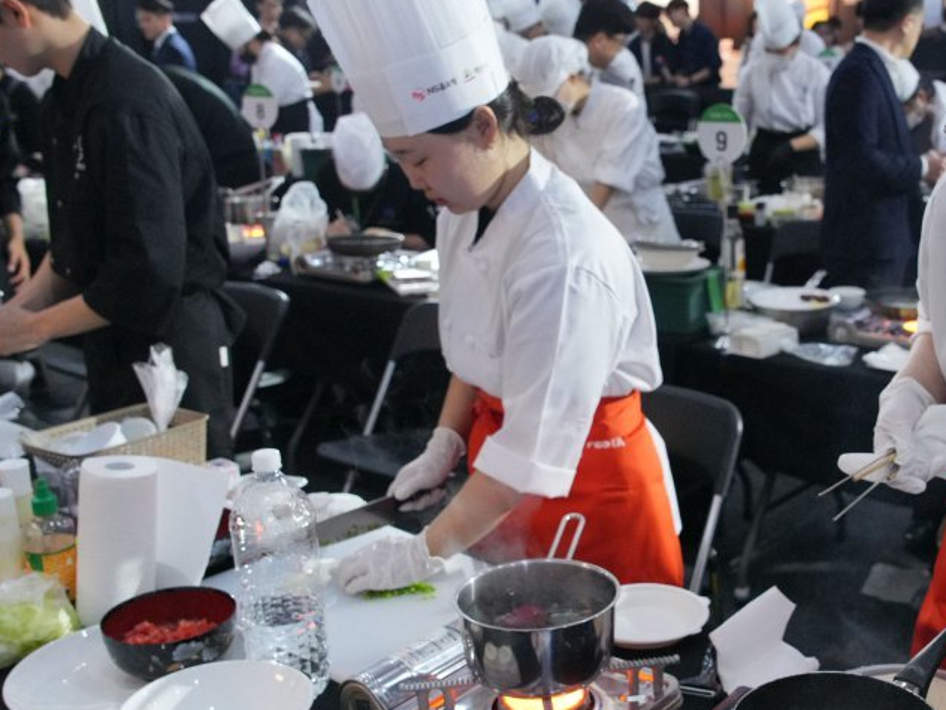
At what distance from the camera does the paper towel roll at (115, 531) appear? 1.86 m
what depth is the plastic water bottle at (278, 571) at 1.86 m
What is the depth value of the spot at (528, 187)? 2.11 m
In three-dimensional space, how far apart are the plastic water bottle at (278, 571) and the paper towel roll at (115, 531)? 0.20 m
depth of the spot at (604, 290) 2.08 m
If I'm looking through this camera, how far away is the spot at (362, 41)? 2.01 m
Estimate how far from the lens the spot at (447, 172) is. 2.01 m
